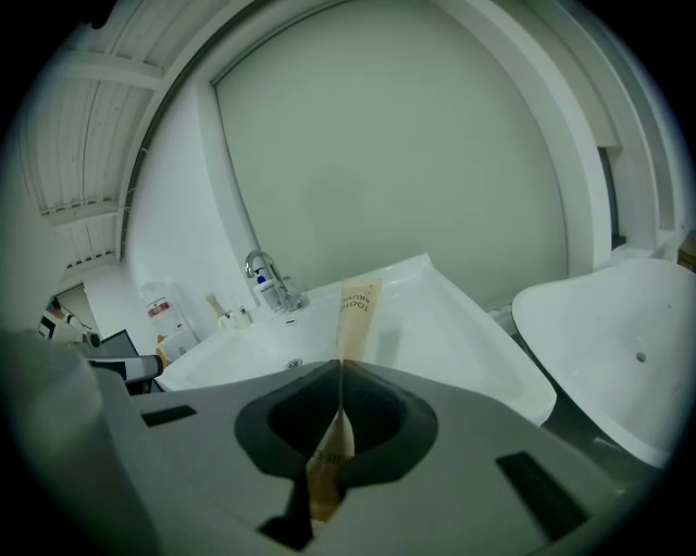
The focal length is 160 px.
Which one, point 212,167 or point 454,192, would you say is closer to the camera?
point 454,192

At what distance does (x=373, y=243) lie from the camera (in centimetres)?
66.2

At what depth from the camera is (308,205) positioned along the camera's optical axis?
26.60 inches

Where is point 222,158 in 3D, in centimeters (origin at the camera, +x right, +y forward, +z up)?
(-68.6, 64.6, 65.9)

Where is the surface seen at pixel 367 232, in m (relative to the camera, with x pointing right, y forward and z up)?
(0.078, 0.655, 0.185)

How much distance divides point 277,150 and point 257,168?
14.4cm

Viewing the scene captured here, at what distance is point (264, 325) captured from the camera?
1.950ft

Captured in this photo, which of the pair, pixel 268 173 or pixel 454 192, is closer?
pixel 454 192

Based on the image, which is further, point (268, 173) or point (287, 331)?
point (268, 173)

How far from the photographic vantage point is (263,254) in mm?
518

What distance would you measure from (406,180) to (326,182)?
1.052 feet

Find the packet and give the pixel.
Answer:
(355, 308)

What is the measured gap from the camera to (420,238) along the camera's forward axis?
61.2 centimetres

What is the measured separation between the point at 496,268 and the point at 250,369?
42.72 inches

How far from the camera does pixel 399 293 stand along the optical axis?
44.7 centimetres

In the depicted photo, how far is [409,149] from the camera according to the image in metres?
0.516

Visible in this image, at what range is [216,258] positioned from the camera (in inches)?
27.63

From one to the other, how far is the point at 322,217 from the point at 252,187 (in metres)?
0.426
